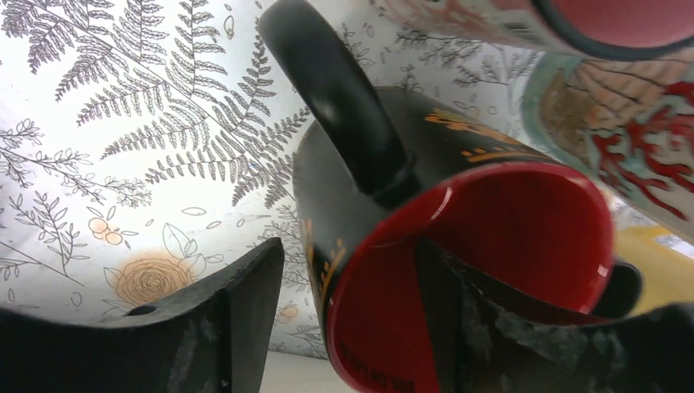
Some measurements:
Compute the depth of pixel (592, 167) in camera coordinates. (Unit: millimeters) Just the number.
171
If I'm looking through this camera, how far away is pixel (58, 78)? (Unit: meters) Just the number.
0.154
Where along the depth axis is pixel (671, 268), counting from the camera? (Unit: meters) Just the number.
0.228
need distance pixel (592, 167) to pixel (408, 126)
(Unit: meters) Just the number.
0.110
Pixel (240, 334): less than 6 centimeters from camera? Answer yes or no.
No
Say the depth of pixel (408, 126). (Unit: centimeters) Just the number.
12.4
